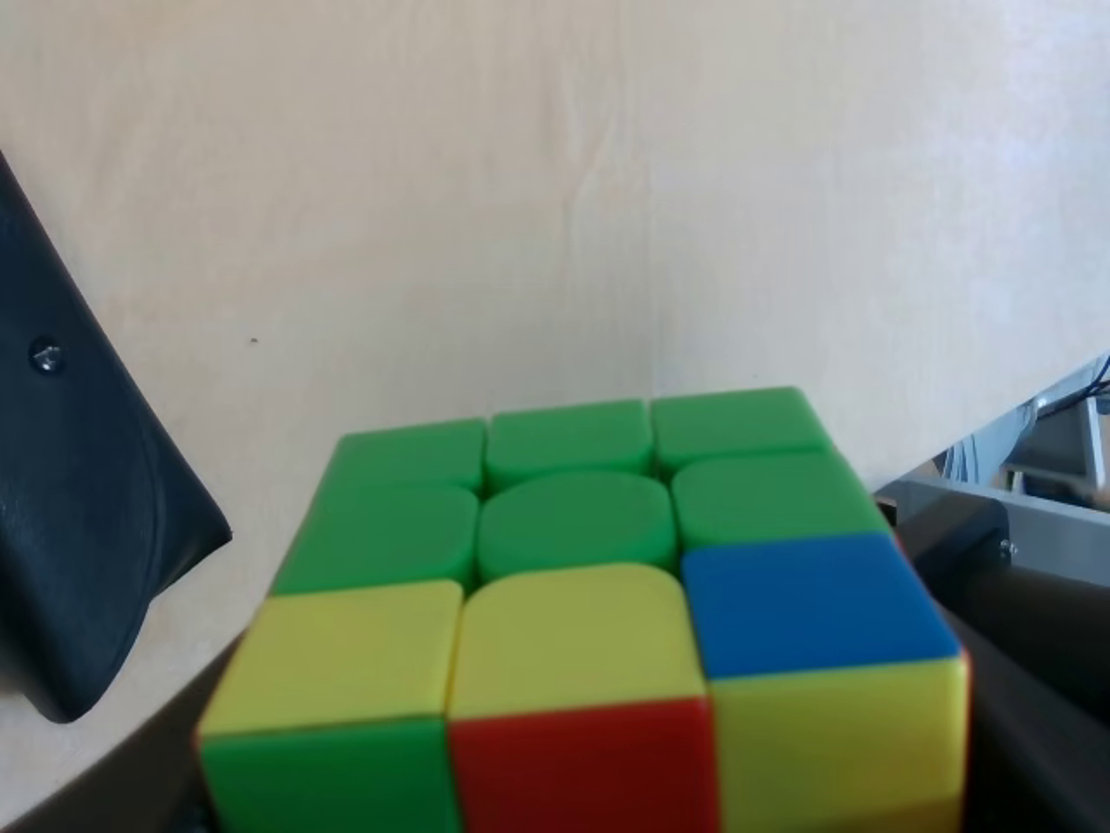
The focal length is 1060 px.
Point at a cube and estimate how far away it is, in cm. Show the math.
Pixel: (580, 519)
Opposite edges: (479, 529), (671, 518)
Apparent size = sqrt((671 - 479)^2 + (529 - 518)^2) = 192 px
True size ≈ 1.8 cm
Depth = focal length * true size / apparent size = 1060 * 1.8 / 192 = 9.9 cm
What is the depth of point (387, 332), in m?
0.364
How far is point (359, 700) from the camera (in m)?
0.078
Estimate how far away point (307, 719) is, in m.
0.076
